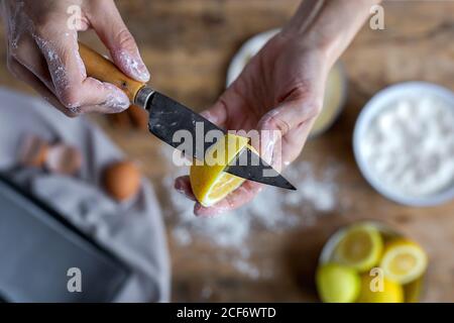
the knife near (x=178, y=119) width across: 0.036 metres.
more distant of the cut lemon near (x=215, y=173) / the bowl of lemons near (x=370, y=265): The bowl of lemons.
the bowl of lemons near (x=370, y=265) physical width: 0.124 metres.
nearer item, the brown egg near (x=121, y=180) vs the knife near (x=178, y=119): The knife.
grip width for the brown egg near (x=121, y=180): 0.044 metres.
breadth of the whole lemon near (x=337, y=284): 0.052 metres.
